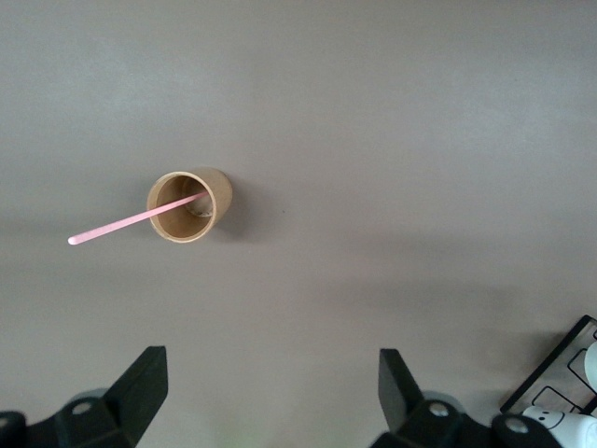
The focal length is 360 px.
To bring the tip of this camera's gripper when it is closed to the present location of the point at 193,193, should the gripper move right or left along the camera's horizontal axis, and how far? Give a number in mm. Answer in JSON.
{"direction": "left", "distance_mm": 145}

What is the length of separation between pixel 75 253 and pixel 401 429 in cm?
58.5

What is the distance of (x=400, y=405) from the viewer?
0.385ft

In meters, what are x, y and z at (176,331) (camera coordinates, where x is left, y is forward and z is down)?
(0.201, 0.582, 0.172)

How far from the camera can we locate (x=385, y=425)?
637 millimetres

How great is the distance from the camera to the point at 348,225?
556 millimetres

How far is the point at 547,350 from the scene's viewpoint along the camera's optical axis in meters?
0.618

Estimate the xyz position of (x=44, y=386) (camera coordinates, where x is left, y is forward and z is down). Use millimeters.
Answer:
(425, 593, 268)

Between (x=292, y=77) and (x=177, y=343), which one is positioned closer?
(x=292, y=77)

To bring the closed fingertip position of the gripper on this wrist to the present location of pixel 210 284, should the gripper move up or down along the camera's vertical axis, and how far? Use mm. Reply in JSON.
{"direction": "down", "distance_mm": 33}

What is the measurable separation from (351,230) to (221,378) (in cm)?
33.0

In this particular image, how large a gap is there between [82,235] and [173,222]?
0.451 feet

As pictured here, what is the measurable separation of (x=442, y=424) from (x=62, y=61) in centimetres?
60.4

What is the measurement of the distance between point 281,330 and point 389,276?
19.6 centimetres

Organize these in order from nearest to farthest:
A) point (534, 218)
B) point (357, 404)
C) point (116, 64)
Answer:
point (116, 64), point (534, 218), point (357, 404)

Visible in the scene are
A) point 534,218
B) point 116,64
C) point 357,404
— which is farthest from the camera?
point 357,404

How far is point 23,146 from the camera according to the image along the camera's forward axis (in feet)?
1.676

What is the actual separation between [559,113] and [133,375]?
2.104ft

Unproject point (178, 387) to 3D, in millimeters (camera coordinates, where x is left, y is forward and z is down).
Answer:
(206, 604, 273)

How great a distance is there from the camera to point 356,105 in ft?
1.701

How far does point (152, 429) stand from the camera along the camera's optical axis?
2.035 ft

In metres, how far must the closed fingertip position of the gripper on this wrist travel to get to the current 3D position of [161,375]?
0.049

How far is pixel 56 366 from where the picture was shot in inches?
23.08

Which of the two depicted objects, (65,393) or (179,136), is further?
(65,393)

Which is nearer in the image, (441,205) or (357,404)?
(441,205)

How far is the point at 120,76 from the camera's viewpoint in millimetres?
497

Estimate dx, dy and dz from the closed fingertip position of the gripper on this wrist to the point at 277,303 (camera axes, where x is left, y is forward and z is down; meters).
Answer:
(0.026, 0.415, 0.066)
